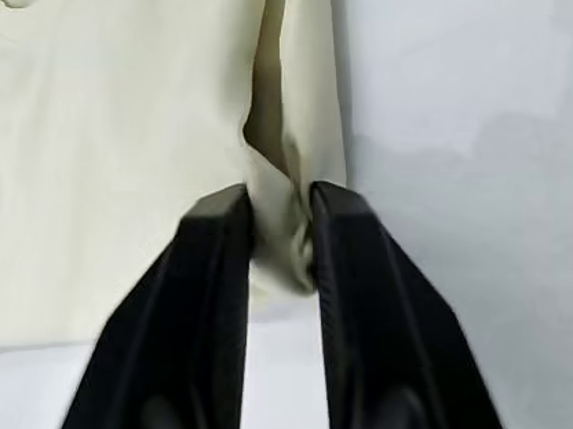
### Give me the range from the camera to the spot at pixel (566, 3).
7.9 cm

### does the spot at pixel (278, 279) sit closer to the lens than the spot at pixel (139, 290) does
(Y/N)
N

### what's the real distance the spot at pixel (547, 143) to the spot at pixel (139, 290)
8.2 cm

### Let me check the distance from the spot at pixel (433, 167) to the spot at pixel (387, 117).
1.7 cm

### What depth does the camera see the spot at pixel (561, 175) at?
8.0 cm

